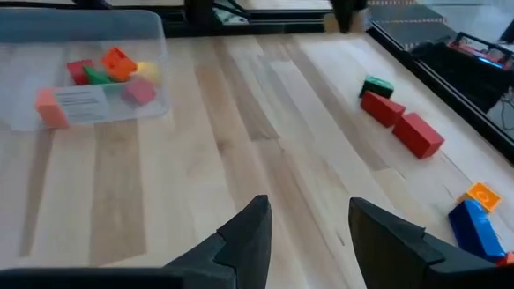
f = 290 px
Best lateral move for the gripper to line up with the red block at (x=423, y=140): right.
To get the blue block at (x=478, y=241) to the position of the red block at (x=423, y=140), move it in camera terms 0.7 cm to the left, 10.7 cm up and 9.9 cm forward.
